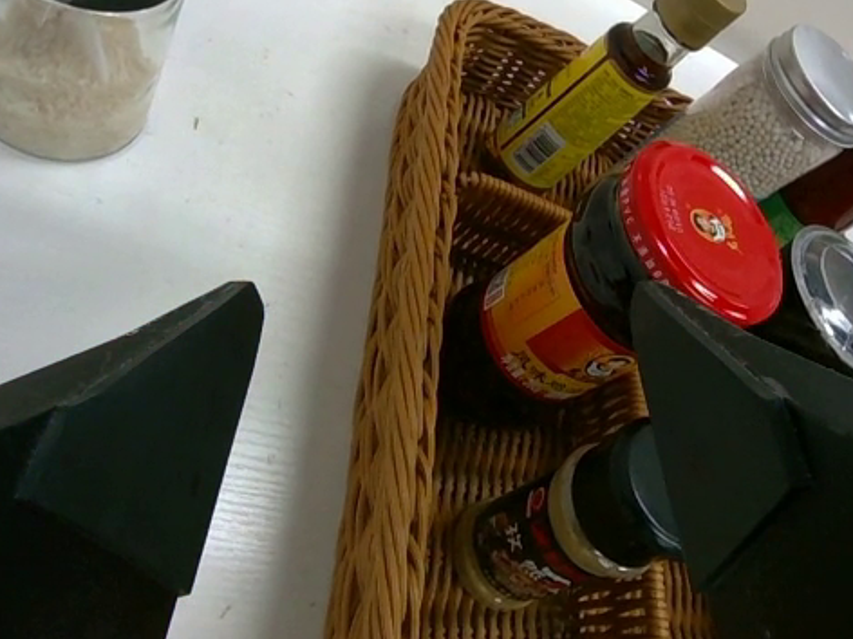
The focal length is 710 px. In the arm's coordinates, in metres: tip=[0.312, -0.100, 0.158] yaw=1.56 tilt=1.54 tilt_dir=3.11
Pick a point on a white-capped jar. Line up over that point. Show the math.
White-capped jar: pixel (797, 105)
Going straight down, the gripper lands at: (236, 478)
Gap right in the picture ≈ 0.163 m
Gap up in the picture ≈ 0.140 m
Picture right, in the arm's axes = (cos(yaw), sin(yaw)) = (cos(1.56), sin(1.56)) = (0.011, 1.000)
Picture up, in the arm's axes = (-sin(yaw), cos(yaw)) = (-1.000, 0.011)
Move = gap right * picture right + gap up * picture up = 0.163 * (0.011, 1.000) + 0.140 * (-1.000, 0.011) = (-0.138, 0.165) m
Target = tip + move = (0.312, -0.100) + (-0.138, 0.165) = (0.174, 0.065) m
Distance to move = sqrt((-0.138)^2 + 0.165^2) = 0.215 m
Already lined up (within 0.02 m)? 0.215 >= 0.02, so no
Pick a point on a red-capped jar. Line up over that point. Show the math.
Red-capped jar: pixel (537, 334)
Going straight down, the gripper lands at: (236, 478)
Gap right in the picture ≈ 0.075 m
Gap up in the picture ≈ 0.042 m
Picture right, in the arm's axes = (cos(yaw), sin(yaw)) = (cos(1.56), sin(1.56)) = (0.011, 1.000)
Picture up, in the arm's axes = (-sin(yaw), cos(yaw)) = (-1.000, 0.011)
Move = gap right * picture right + gap up * picture up = 0.075 * (0.011, 1.000) + 0.042 * (-1.000, 0.011) = (-0.041, 0.075) m
Target = tip + move = (0.312, -0.100) + (-0.041, 0.075) = (0.271, -0.025) m
Distance to move = sqrt((-0.041)^2 + 0.075^2) = 0.085 m
Already lined up (within 0.02 m)? 0.085 >= 0.02, so no
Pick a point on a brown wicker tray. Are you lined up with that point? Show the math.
Brown wicker tray: pixel (481, 47)
Going straight down, the gripper lands at: (236, 478)
Gap right in the picture ≈ 0.072 m
Gap up in the picture ≈ 0.227 m
Picture right, in the arm's axes = (cos(yaw), sin(yaw)) = (cos(1.56), sin(1.56)) = (0.011, 1.000)
Picture up, in the arm's axes = (-sin(yaw), cos(yaw)) = (-1.000, 0.011)
Move = gap right * picture right + gap up * picture up = 0.072 * (0.011, 1.000) + 0.227 * (-1.000, 0.011) = (-0.226, 0.074) m
Target = tip + move = (0.312, -0.100) + (-0.226, 0.074) = (0.086, -0.026) m
Distance to move = sqrt((-0.226)^2 + 0.074^2) = 0.238 m
Lined up (within 0.02 m)? 0.238 >= 0.02, so no
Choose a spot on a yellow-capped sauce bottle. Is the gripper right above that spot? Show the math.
Yellow-capped sauce bottle: pixel (573, 114)
Going straight down, the gripper lands at: (236, 478)
Gap right in the picture ≈ 0.101 m
Gap up in the picture ≈ 0.163 m
Picture right, in the arm's axes = (cos(yaw), sin(yaw)) = (cos(1.56), sin(1.56)) = (0.011, 1.000)
Picture up, in the arm's axes = (-sin(yaw), cos(yaw)) = (-1.000, 0.011)
Move = gap right * picture right + gap up * picture up = 0.101 * (0.011, 1.000) + 0.163 * (-1.000, 0.011) = (-0.162, 0.103) m
Target = tip + move = (0.312, -0.100) + (-0.162, 0.103) = (0.150, 0.003) m
Distance to move = sqrt((-0.162)^2 + 0.103^2) = 0.192 m
Lined up (within 0.02 m)? 0.192 >= 0.02, so no
